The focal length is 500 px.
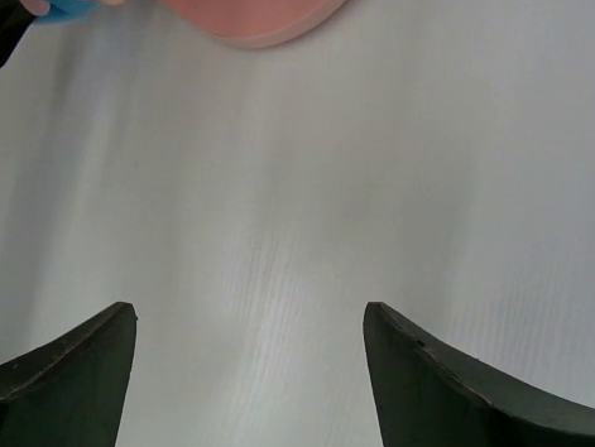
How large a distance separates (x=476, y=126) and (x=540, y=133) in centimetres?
3.4

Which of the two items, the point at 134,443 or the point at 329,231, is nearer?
the point at 329,231

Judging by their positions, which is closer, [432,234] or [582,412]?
[582,412]

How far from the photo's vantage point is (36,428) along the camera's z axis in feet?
0.25

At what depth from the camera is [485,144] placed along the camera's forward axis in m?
0.30

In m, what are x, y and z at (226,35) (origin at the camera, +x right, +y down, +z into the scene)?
(-0.051, -0.135, 0.359)

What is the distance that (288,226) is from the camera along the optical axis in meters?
0.34

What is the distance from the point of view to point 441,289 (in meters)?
0.30

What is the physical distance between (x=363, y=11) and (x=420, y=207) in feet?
0.46

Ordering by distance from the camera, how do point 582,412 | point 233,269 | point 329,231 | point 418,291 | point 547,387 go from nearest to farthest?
1. point 582,412
2. point 547,387
3. point 418,291
4. point 329,231
5. point 233,269

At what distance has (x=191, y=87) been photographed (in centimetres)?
39.7

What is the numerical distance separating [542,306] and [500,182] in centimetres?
7.2

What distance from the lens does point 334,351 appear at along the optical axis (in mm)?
320

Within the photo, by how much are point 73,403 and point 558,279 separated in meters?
0.26

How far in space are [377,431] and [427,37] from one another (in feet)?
0.81

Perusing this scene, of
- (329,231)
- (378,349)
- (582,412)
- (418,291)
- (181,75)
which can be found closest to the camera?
(582,412)

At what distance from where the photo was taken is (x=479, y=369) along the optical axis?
96 millimetres

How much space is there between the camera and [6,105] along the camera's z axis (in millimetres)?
498

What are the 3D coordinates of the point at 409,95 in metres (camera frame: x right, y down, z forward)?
(0.070, -0.081, 0.321)

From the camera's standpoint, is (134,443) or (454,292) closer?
(454,292)

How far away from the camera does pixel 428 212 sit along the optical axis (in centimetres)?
30.7

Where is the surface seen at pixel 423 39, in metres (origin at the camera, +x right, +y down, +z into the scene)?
(0.079, -0.115, 0.322)

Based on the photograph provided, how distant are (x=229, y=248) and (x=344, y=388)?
0.420 feet
